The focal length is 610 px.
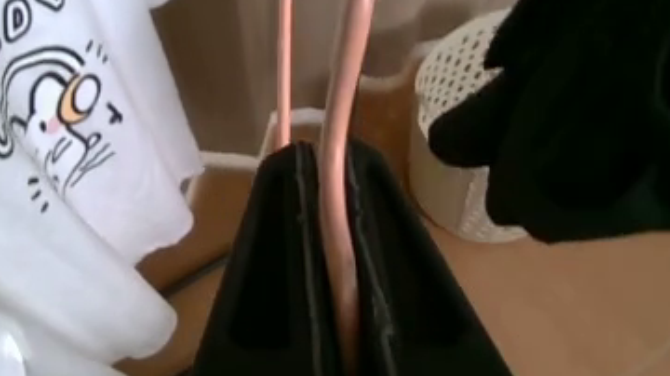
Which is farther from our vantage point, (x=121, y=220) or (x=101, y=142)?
(x=121, y=220)

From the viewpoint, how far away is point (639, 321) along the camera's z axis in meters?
1.251

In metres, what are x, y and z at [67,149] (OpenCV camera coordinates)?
(-0.267, -0.039, 0.588)

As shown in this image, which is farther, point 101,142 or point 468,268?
point 468,268

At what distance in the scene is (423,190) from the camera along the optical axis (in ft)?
4.047

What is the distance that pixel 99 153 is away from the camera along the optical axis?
63.3 cm

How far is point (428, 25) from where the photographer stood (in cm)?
140.0

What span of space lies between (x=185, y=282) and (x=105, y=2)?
751 millimetres

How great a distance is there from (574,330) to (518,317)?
107mm

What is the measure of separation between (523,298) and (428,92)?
45.6 centimetres

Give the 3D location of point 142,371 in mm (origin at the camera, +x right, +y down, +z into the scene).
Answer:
(-366, 347, 1127)

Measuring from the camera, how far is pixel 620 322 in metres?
1.246

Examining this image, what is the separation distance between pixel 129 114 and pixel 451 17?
98.3cm

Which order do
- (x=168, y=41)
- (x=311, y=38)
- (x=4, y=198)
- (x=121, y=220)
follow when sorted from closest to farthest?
(x=4, y=198), (x=121, y=220), (x=168, y=41), (x=311, y=38)

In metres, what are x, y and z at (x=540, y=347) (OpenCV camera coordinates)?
(0.390, 0.305, 1.214)

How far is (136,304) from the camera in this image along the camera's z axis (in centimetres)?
72.1

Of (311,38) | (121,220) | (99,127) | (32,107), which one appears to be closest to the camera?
(32,107)

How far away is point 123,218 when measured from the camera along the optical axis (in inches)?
29.92

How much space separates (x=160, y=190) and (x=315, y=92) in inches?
23.14

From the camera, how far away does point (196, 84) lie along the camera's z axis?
109.5cm

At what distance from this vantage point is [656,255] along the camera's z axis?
1.318 meters

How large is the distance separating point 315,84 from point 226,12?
380mm

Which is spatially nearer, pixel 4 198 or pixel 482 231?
pixel 4 198
